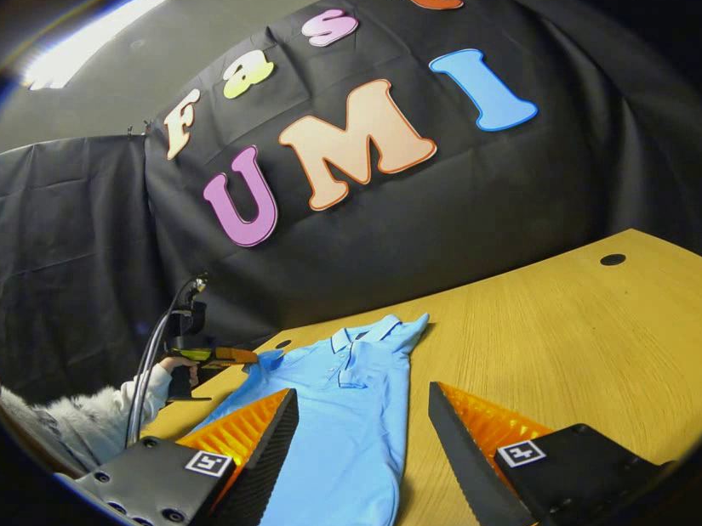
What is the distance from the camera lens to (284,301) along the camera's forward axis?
0.847 meters

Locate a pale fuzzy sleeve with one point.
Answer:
(87,419)

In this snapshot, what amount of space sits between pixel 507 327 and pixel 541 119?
1.878ft

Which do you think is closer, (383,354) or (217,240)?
(383,354)

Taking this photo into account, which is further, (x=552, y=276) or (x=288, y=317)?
(x=288, y=317)

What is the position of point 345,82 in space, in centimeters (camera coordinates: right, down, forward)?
(-2.2, -59.3, 61.8)

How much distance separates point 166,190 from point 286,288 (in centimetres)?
74.2

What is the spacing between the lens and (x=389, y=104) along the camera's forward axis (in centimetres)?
59.4

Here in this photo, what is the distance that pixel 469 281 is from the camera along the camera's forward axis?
0.633 metres

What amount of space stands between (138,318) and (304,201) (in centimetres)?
79.4

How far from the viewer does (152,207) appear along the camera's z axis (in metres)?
0.956

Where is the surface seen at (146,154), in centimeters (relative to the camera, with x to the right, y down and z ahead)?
(-101.7, -62.6, 94.5)

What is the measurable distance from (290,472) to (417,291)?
571 mm

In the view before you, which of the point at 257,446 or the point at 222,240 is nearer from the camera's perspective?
the point at 257,446

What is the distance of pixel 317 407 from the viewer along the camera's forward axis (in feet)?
1.126

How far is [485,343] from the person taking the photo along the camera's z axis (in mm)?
340

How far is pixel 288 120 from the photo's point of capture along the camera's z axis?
0.699 m

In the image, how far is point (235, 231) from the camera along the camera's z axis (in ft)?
2.740
